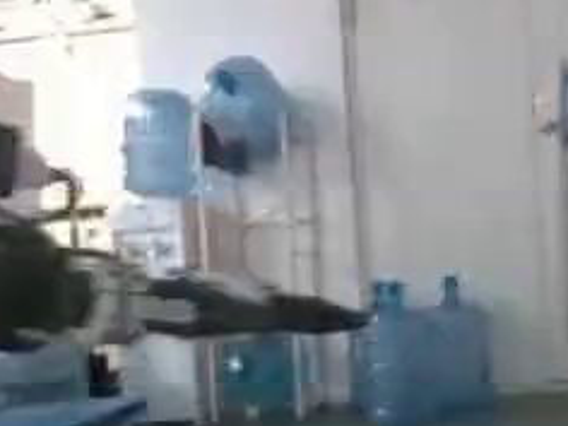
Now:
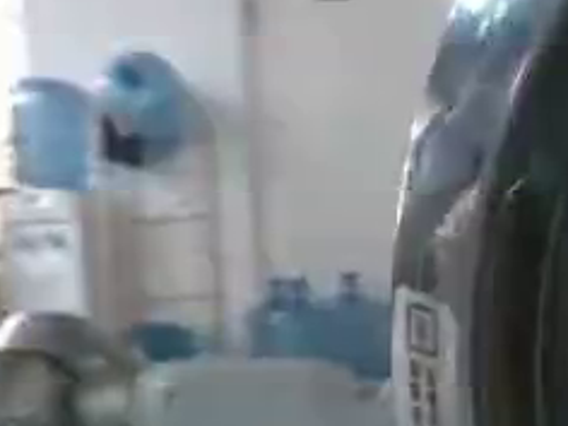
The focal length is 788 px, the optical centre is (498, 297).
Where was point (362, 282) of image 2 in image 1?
[462, 285]
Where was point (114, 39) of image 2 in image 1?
[222, 45]
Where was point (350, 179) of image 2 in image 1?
[453, 177]
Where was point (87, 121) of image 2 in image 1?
[191, 128]
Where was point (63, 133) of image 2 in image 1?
[168, 141]
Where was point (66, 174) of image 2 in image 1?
[170, 182]
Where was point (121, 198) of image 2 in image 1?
[223, 204]
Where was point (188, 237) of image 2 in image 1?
[291, 242]
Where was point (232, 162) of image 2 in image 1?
[334, 164]
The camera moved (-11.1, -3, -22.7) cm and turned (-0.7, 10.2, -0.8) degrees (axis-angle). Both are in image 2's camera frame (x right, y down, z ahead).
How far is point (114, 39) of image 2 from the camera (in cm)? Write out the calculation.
In image 1: (222, 45)
Lens distortion: small
With the camera's turn undone = (222, 45) rotated by (0.7, -10.2, 0.8) degrees = (55, 7)
Disparity in x = 55 - 114 = -59 px
Pixels from centre = 55 - 498 = -443 px
Depth = (focal length · move right - pixels from centre · move ahead) / disparity = (788 · (-11.1) - (-443) · (-22.7)) / (-59) = (-8746.8 - 10056.1) / (-59) = -18802.9 / (-59) = 318.7 cm
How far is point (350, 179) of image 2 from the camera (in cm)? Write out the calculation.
In image 1: (453, 177)
Lens distortion: small
With the camera's turn undone = (453, 177) rotated by (0.7, -10.2, 0.8) degrees = (311, 162)
Disparity in x = 311 - 350 = -39 px
Pixels from centre = 311 - 498 = -187 px
Depth = (focal length · move right - pixels from centre · move ahead) / disparity = (788 · (-11.1) - (-187) · (-22.7)) / (-39) = (-8746.8 - 4244.9) / (-39) = -12991.7 / (-39) = 333.1 cm
